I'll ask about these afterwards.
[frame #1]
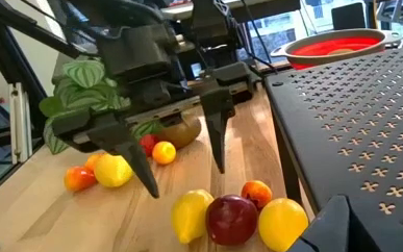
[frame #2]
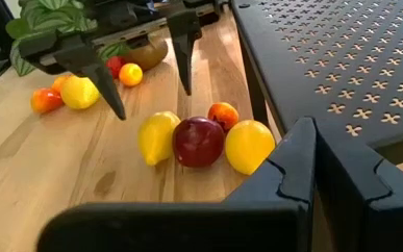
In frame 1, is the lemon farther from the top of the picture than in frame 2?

yes

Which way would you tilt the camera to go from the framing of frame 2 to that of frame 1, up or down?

up

